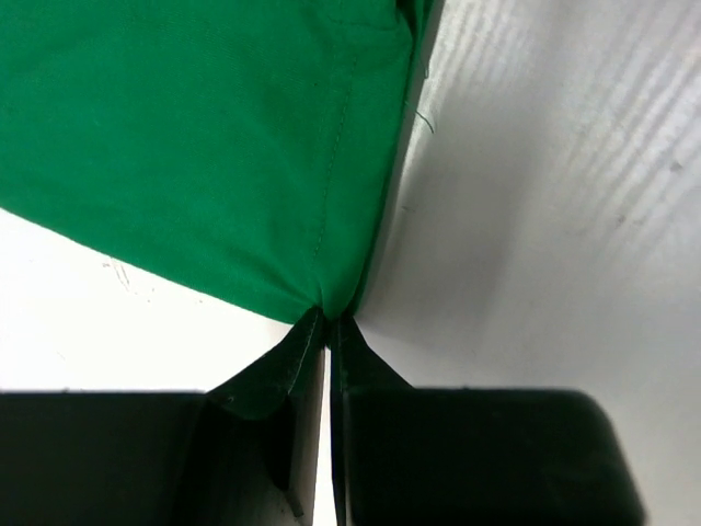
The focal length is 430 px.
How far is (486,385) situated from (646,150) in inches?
3.28

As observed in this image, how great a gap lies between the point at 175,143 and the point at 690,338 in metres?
0.158

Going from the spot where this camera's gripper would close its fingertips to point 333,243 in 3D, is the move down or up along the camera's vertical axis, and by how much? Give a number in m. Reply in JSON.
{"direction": "up", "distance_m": 0.025}

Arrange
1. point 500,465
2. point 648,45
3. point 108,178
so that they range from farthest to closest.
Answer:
point 108,178 → point 648,45 → point 500,465

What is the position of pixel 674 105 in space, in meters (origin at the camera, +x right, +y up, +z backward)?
(0.068, 0.034, -0.088)

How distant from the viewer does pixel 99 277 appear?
20.0 cm

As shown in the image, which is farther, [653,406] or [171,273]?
[171,273]

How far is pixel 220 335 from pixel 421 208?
109mm

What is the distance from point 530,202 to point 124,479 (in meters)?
0.105

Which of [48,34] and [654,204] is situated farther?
[48,34]

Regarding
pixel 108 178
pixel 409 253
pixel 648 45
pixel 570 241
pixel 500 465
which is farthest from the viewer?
pixel 108 178

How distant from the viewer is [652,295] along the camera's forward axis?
0.108 meters

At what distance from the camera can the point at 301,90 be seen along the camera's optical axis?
114 millimetres

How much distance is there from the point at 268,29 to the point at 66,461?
108mm

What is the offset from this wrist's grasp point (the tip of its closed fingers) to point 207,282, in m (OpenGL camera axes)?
(-0.047, 0.012, -0.012)

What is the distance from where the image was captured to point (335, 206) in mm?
127

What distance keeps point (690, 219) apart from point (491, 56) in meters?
0.059

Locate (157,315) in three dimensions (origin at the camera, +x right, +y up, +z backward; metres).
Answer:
(-0.087, -0.021, -0.196)

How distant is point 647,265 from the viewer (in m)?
0.105

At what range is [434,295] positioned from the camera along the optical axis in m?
0.133

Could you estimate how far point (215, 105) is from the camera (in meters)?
0.126

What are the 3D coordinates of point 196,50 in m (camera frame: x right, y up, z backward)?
(-0.042, 0.061, -0.119)

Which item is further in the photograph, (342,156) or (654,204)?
(342,156)

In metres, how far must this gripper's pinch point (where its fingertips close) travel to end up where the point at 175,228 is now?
0.065

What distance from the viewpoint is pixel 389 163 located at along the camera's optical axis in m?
0.116

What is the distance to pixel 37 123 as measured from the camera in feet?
0.510

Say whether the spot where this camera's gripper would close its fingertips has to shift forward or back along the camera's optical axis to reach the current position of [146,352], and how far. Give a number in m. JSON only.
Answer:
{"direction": "forward", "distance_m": 0.066}
